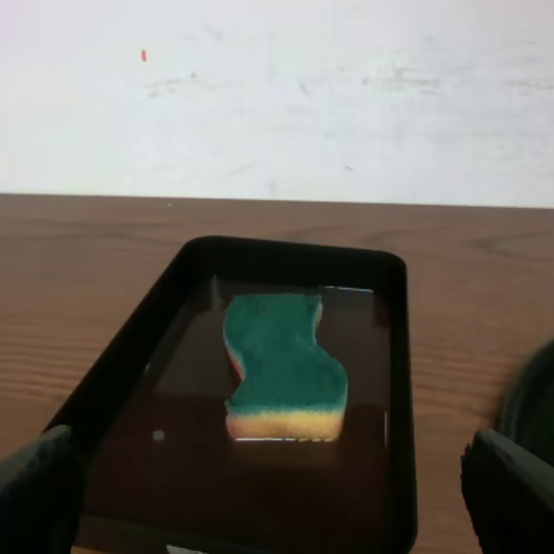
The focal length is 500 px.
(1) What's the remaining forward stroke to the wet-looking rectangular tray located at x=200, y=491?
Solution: 4.8 inches
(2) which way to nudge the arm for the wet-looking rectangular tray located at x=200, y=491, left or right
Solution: left
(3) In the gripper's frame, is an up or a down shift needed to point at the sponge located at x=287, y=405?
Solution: down
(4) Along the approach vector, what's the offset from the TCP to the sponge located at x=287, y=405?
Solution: 6.1 inches
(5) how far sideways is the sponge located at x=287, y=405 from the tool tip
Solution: right 0.3 inches
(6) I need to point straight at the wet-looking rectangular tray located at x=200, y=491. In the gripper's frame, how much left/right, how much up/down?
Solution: left 1.6 inches, down 6.0 inches
